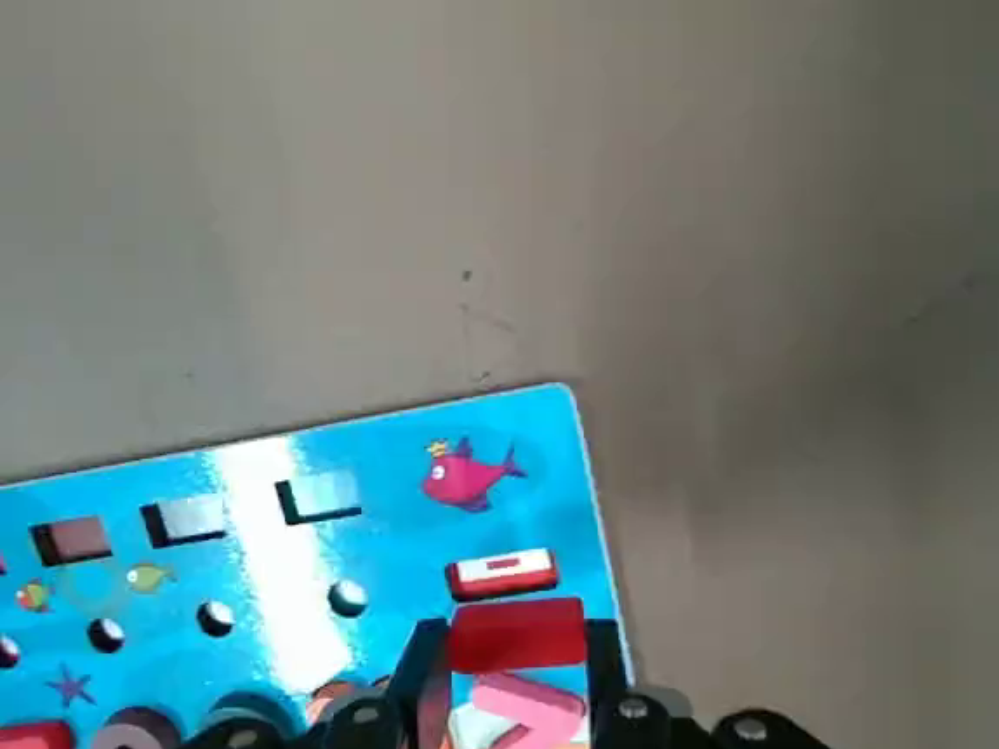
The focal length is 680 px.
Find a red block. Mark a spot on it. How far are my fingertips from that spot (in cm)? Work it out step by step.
Where the fingertips would meet: pixel (521, 648), depth ≈ 15.6 cm
Red block: pixel (508, 635), depth ≈ 15.2 cm
Ahead = object depth - fingertip depth = 15.2 - 15.6 = -0.4 cm
Right of the fingertips ≈ -0.3 cm
Down from the fingertips ≈ -0.4 cm
Straight-line distance = sqrt(ahead^2 + right^2 + down^2) = sqrt((-0.4)^2 + (-0.3)^2 + (-0.4)^2) = 0.6 cm
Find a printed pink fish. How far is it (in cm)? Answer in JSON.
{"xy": [457, 480], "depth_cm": 19.8}
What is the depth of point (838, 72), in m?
0.170
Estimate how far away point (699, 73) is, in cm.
17.3
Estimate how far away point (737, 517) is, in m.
0.195
